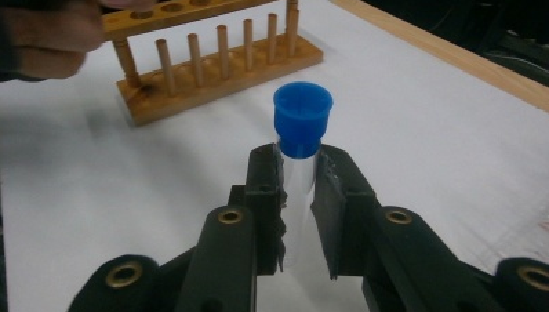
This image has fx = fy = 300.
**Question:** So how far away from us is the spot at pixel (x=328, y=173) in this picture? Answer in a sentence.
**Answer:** The camera is separated from the spot at pixel (x=328, y=173) by 86 mm.

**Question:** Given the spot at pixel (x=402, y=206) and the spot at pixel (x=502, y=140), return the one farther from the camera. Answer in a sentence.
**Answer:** Of the spot at pixel (x=402, y=206) and the spot at pixel (x=502, y=140), the one sitting further away is the spot at pixel (x=502, y=140).

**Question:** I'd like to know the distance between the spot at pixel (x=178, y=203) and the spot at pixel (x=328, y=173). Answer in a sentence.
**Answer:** A string stretched from the spot at pixel (x=178, y=203) to the spot at pixel (x=328, y=173) would measure 182 mm.

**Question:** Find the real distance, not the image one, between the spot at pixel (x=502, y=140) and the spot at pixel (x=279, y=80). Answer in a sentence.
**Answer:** The estimated distance from the spot at pixel (x=279, y=80) to the spot at pixel (x=502, y=140) is 240 mm.

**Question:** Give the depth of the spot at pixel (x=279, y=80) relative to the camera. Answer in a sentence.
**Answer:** In this image, the depth of the spot at pixel (x=279, y=80) is roughly 358 mm.

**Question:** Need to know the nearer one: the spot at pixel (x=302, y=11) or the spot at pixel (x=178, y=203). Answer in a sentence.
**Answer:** Comparing the spot at pixel (x=302, y=11) and the spot at pixel (x=178, y=203), the smaller distance from the camera belongs to the spot at pixel (x=178, y=203).

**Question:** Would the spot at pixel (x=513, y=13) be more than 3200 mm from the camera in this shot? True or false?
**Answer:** False.

